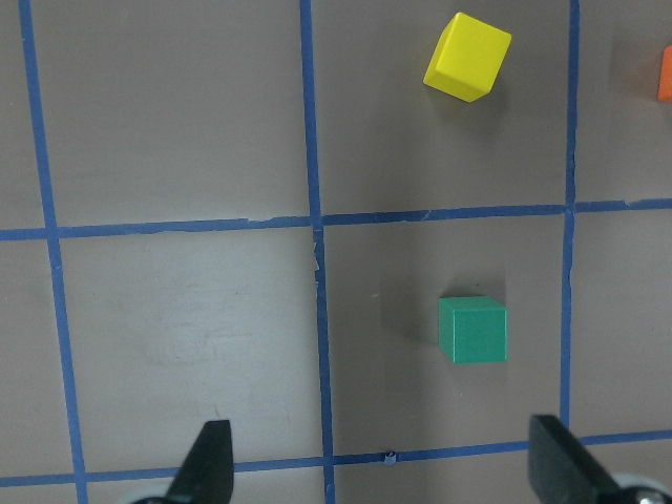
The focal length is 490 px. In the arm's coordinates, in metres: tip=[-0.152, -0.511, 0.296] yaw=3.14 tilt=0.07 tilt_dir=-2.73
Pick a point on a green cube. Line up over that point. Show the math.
Green cube: at (473, 322)
Where the gripper would land: (333, 288)
Offset right in the image ≈ 0.117 m
Offset up in the image ≈ -0.026 m
Image right, in the arm's axes = (cos(yaw), sin(yaw)) = (cos(3.14), sin(3.14)) = (-1.000, 0.002)
Image up, in the arm's axes = (-sin(yaw), cos(yaw)) = (-0.002, -1.000)
Move = offset right × image right + offset up × image up = 0.117 × (-1.000, 0.002) + (-0.026) × (-0.002, -1.000) = (-0.117, 0.026) m
Goal = tip + move = (-0.152, -0.511) + (-0.117, 0.026) = (-0.269, -0.485) m
Distance to move = √((-0.117)² + 0.026²) = 0.120 m
Lined up to begin with (within 0.02 m)? 0.120 ≥ 0.02, so no
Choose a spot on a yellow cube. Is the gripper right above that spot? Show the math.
Yellow cube: at (469, 51)
Where the gripper would land: (333, 288)
Offset right in the image ≈ 0.112 m
Offset up in the image ≈ 0.197 m
Image right, in the arm's axes = (cos(yaw), sin(yaw)) = (cos(3.14), sin(3.14)) = (-1.000, 0.002)
Image up, in the arm's axes = (-sin(yaw), cos(yaw)) = (-0.002, -1.000)
Move = offset right × image right + offset up × image up = 0.112 × (-1.000, 0.002) + 0.197 × (-0.002, -1.000) = (-0.112, -0.197) m
Goal = tip + move = (-0.152, -0.511) + (-0.112, -0.197) = (-0.264, -0.708) m
Distance to move = √((-0.112)² + (-0.197)²) = 0.227 m
Lined up (within 0.02 m)? 0.227 ≥ 0.02, so no
